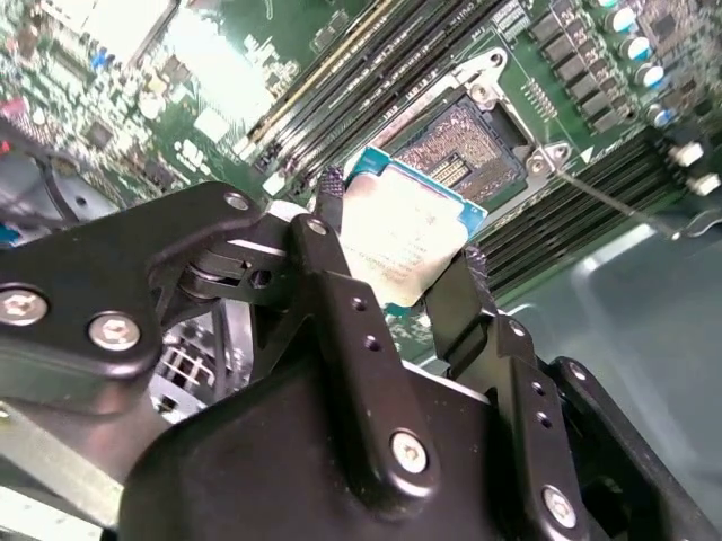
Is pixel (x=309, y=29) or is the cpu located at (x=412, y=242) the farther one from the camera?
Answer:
pixel (x=309, y=29)
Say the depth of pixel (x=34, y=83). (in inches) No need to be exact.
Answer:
8 inches
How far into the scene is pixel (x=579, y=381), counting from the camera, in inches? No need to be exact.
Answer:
4 inches
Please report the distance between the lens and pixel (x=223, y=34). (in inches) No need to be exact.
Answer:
7 inches
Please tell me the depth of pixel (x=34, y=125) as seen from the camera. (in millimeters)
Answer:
217 millimeters
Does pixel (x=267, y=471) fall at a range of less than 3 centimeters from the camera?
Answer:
no
